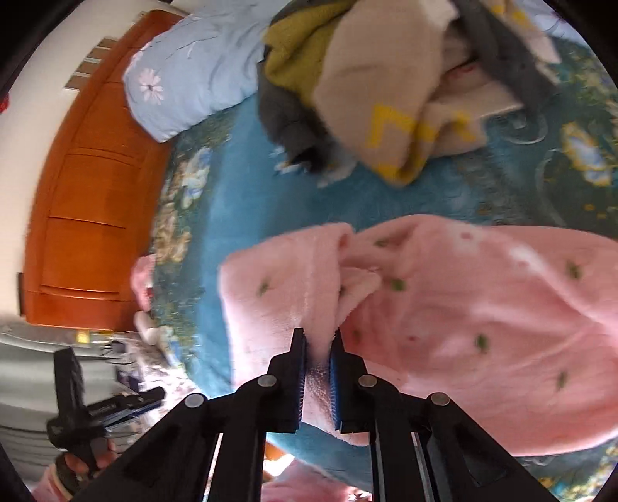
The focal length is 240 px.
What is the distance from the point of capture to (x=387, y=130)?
0.22m

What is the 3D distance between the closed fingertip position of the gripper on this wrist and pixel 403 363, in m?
0.11

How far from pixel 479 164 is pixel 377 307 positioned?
0.657 ft

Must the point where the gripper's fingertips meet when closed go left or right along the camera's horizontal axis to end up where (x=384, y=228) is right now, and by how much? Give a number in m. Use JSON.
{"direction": "right", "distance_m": 0.064}

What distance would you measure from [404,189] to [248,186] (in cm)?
30.6

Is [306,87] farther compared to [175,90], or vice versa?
[175,90]

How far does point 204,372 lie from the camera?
449mm

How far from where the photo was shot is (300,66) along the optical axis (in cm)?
24.2

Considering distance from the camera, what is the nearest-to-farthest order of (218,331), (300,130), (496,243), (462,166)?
(496,243) → (462,166) → (300,130) → (218,331)

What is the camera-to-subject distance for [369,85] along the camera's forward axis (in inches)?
8.01

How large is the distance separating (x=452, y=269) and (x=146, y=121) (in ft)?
3.26

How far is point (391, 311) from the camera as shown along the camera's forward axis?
0.19 metres

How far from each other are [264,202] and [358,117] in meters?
0.23

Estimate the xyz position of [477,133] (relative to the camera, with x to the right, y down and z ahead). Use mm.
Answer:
(177, -144, 180)

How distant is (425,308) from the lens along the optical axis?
0.612 feet

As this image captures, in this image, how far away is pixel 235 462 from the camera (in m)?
0.04

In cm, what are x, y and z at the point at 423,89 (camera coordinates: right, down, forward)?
(11.8, -19.0, 18.0)

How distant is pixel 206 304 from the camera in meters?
0.46

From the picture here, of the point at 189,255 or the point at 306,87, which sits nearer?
the point at 306,87

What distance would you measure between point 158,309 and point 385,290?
705 millimetres

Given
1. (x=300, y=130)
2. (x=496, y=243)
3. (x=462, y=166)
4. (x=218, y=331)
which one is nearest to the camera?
(x=496, y=243)

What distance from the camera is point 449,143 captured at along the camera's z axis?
20.4 centimetres

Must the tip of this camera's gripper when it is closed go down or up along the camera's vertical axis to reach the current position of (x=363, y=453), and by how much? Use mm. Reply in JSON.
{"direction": "down", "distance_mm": 200}

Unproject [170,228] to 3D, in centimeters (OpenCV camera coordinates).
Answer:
(-43.9, -11.7, 62.5)

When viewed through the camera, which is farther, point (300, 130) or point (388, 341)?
point (300, 130)

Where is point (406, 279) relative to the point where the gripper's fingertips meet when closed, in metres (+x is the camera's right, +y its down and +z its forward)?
(0.077, -0.026, 0.059)

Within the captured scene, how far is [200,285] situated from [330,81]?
46.0 centimetres
